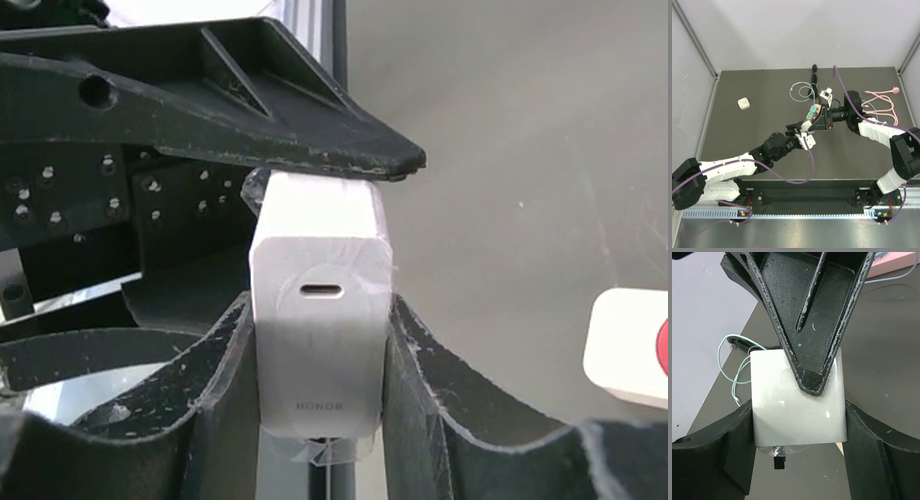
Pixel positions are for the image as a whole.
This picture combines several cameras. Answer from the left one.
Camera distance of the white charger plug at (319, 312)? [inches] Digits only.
4.7
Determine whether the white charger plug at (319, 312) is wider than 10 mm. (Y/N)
Y
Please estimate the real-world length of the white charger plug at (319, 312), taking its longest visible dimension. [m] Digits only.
0.062
